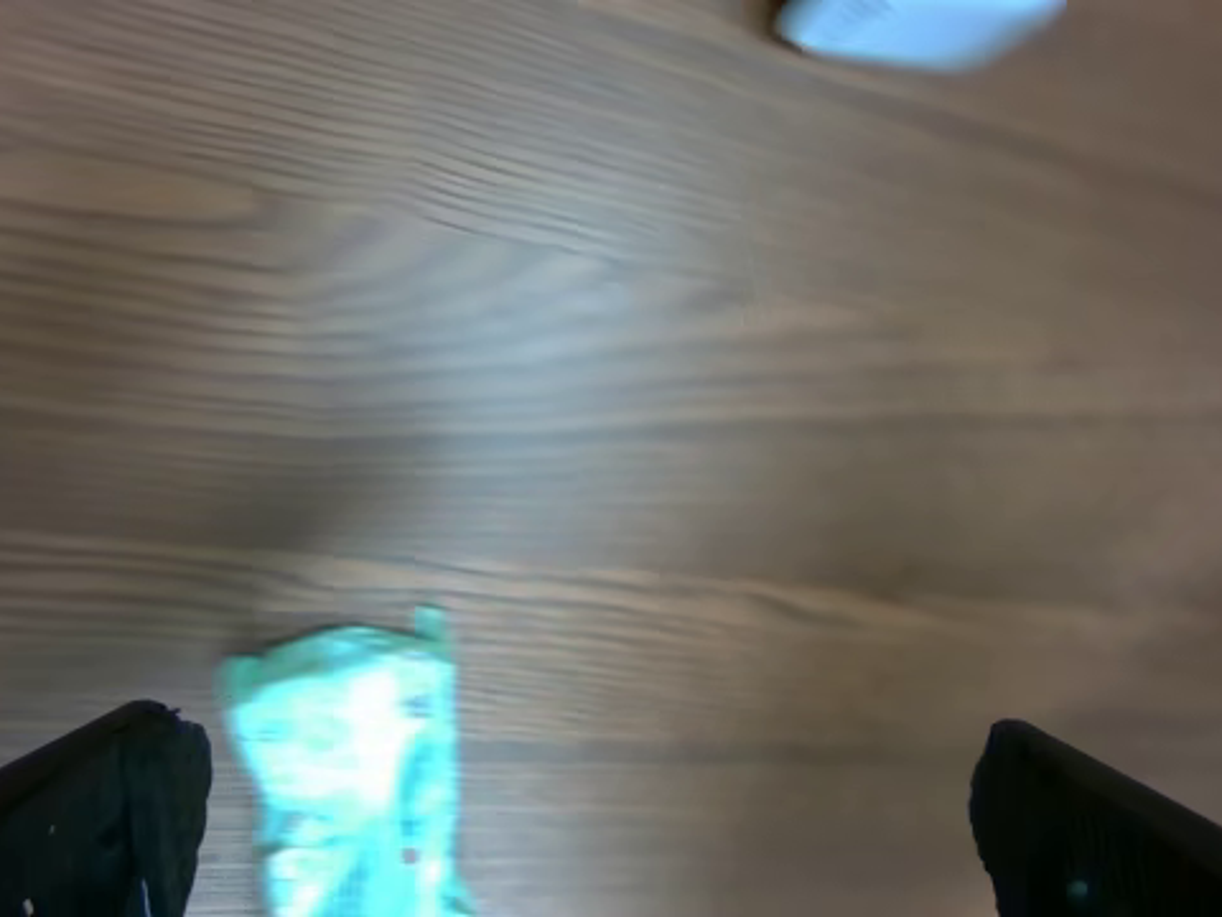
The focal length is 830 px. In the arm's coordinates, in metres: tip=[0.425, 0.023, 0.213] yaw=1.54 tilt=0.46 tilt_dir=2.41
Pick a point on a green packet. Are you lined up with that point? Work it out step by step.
Green packet: at (337, 701)
Spot straight below the gripper: (394, 489)
Gap right in the image ≈ -0.023 m
Gap up in the image ≈ -0.070 m
Image right, in the arm's axes = (cos(yaw), sin(yaw)) = (cos(1.54), sin(1.54)) = (0.031, 1.000)
Image up, in the arm's axes = (-sin(yaw), cos(yaw)) = (-1.000, 0.031)
Move = gap right × image right + gap up × image up = -0.023 × (0.031, 1.000) + (-0.070) × (-1.000, 0.031) = (0.069, -0.025) m
New position = tip + move = (0.425, 0.023) + (0.069, -0.025) = (0.494, -0.002) m
Distance to move = √(0.069² + (-0.025)²) = 0.073 m
Lined up (within 0.02 m)? 0.073 ≥ 0.02, so no
